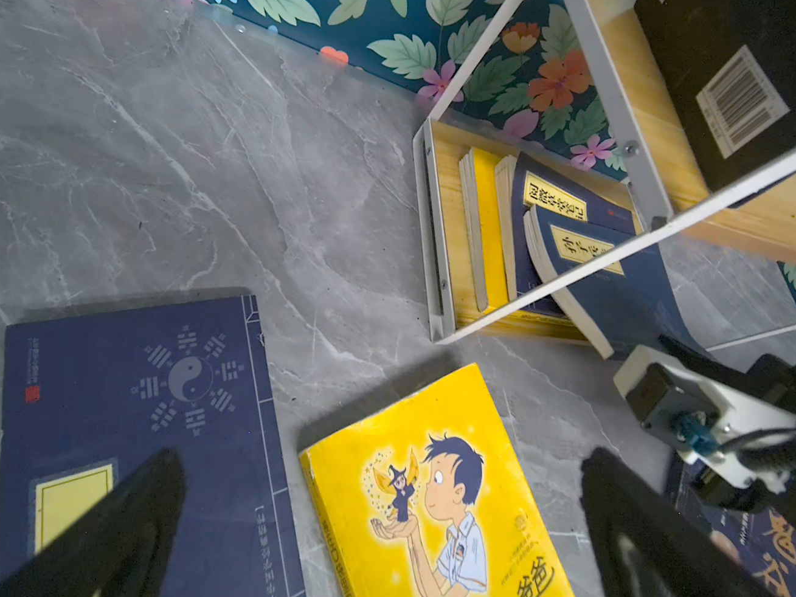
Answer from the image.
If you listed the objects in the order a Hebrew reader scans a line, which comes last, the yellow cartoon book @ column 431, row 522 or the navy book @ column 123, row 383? the navy book
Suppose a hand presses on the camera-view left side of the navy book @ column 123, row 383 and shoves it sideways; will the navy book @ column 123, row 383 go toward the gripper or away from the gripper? toward the gripper
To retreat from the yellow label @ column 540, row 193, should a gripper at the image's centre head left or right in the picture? left
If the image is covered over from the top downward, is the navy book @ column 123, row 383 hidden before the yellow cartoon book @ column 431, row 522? yes
